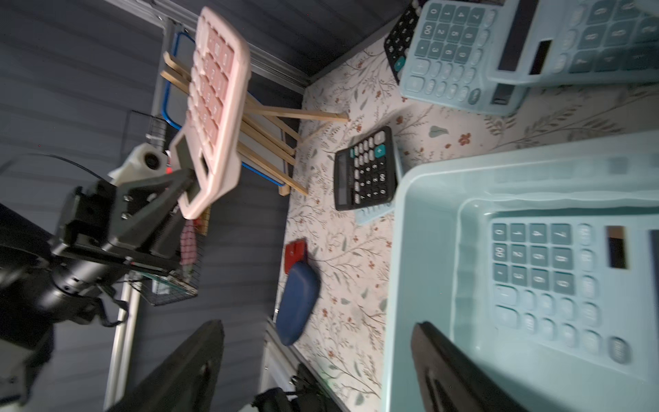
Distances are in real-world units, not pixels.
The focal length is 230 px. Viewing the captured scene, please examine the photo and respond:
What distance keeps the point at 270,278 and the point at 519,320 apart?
2.076 ft

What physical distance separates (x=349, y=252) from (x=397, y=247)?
0.270 meters

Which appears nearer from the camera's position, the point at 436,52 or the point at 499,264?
the point at 499,264

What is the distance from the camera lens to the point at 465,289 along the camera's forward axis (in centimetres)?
28.2

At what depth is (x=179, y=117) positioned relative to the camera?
370 mm

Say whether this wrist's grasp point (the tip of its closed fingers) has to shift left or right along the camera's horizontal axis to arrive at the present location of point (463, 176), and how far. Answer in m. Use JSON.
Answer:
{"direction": "right", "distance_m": 0.124}

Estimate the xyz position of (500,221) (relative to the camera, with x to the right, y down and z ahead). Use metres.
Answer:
(0.211, 0.021, 0.269)

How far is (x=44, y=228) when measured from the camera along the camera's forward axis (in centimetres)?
45.7

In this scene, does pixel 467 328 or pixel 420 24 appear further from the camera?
pixel 420 24

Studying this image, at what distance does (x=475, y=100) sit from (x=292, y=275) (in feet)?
1.601

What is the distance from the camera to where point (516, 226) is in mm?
253

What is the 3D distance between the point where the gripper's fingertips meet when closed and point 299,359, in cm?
59.3

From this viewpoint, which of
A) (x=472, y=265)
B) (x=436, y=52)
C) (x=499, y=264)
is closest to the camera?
(x=499, y=264)

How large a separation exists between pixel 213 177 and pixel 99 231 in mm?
125

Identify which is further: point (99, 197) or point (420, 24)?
point (420, 24)

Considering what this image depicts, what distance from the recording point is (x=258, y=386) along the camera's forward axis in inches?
29.19

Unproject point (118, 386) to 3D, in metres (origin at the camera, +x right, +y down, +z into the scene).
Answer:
(-0.462, 0.396, 0.532)

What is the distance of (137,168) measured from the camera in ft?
0.870

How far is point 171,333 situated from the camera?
59.6cm

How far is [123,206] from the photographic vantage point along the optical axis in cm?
21.1

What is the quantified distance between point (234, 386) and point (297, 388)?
28.3 cm

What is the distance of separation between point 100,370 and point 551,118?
91.6 cm

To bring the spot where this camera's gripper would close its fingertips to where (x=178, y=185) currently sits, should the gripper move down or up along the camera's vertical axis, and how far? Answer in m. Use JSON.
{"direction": "up", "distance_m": 0.064}

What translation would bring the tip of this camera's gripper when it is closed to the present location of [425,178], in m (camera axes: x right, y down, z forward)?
(0.099, -0.071, 0.122)

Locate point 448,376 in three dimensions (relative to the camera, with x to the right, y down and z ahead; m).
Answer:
(0.037, 0.047, 0.066)

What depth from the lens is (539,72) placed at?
0.818ft

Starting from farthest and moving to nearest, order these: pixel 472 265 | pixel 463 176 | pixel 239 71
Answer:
pixel 472 265 → pixel 463 176 → pixel 239 71
